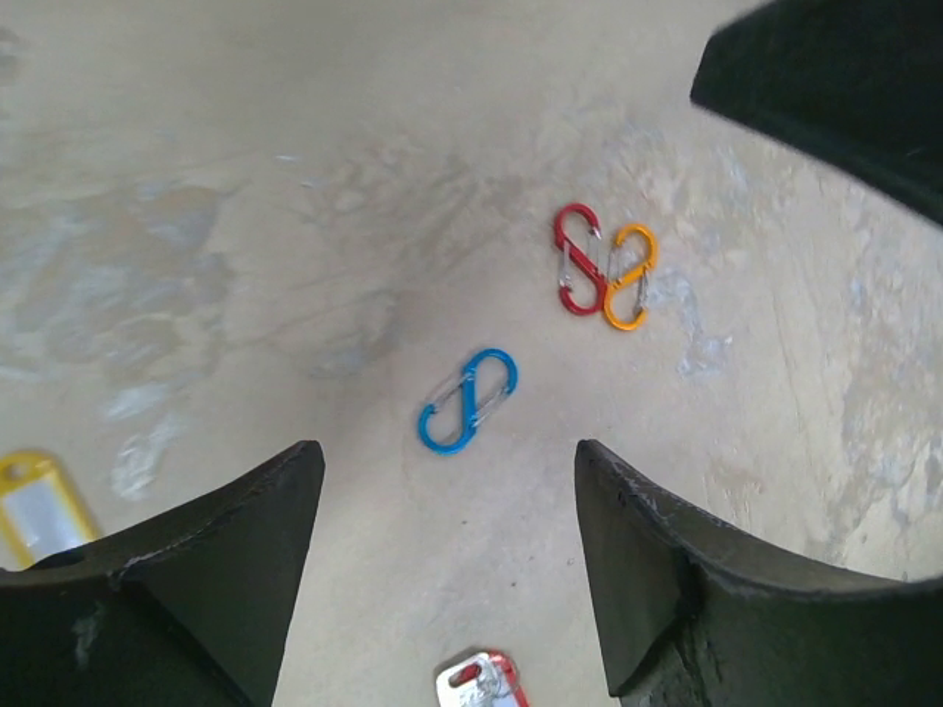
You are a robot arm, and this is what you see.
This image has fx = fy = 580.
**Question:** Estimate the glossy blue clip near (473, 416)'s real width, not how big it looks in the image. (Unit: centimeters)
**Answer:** 2.1 cm

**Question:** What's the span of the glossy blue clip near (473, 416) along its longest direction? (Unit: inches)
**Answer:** 2.0 in

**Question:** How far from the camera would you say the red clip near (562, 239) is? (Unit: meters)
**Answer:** 0.257 m

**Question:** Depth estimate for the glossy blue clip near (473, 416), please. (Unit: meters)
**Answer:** 0.240 m

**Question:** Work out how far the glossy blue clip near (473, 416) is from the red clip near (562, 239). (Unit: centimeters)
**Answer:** 8.8 cm

